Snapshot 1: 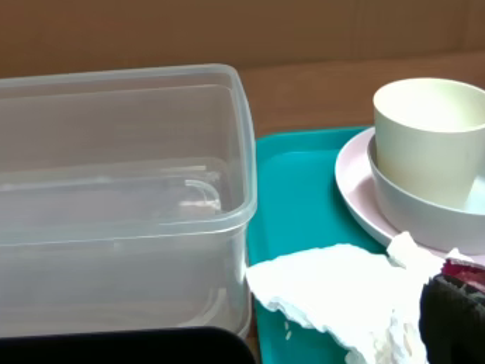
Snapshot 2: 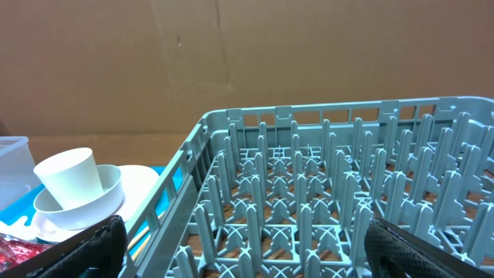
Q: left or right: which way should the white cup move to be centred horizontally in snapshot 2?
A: right
